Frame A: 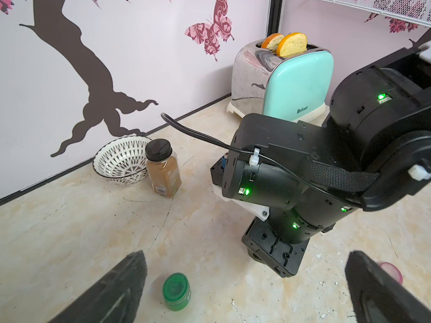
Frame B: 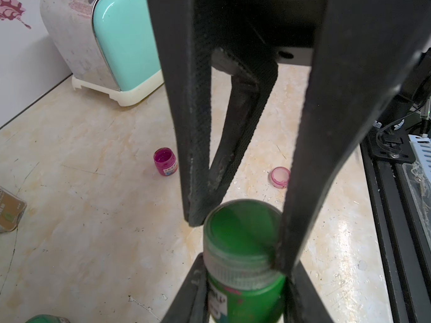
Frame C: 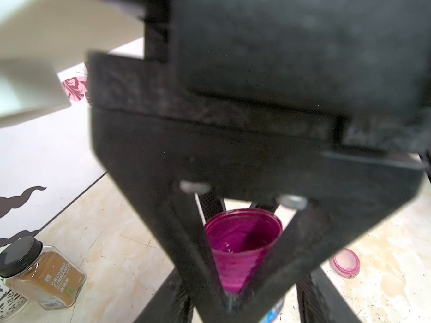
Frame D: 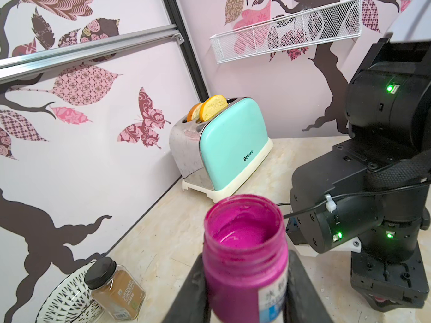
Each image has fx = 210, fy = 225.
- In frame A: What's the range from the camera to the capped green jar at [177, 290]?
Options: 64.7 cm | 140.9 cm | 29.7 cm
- 29.7 cm
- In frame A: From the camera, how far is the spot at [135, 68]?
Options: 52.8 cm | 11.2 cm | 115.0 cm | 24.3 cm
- 52.8 cm
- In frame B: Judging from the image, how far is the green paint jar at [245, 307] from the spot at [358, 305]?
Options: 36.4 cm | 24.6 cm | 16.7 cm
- 24.6 cm
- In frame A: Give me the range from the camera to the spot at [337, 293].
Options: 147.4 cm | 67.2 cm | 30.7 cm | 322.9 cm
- 30.7 cm
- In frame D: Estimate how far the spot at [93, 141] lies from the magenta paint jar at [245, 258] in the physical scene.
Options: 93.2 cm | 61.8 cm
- 61.8 cm
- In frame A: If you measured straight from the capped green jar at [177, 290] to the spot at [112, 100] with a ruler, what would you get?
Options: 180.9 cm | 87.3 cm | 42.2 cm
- 42.2 cm
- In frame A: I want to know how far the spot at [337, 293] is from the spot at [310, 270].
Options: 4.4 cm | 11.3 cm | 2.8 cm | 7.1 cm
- 4.4 cm
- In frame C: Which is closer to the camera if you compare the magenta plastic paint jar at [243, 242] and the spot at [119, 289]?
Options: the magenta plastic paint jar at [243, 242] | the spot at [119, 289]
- the magenta plastic paint jar at [243, 242]
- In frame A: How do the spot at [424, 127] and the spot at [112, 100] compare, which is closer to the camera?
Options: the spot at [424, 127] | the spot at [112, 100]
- the spot at [424, 127]
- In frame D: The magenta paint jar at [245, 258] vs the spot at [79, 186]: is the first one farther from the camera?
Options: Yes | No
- No
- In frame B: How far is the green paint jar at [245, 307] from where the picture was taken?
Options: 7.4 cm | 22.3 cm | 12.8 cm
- 7.4 cm
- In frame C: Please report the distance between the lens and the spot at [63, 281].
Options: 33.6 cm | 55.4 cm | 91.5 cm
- 33.6 cm
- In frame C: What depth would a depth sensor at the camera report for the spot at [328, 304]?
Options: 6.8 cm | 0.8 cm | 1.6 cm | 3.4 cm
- 6.8 cm
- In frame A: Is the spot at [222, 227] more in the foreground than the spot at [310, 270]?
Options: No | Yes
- No
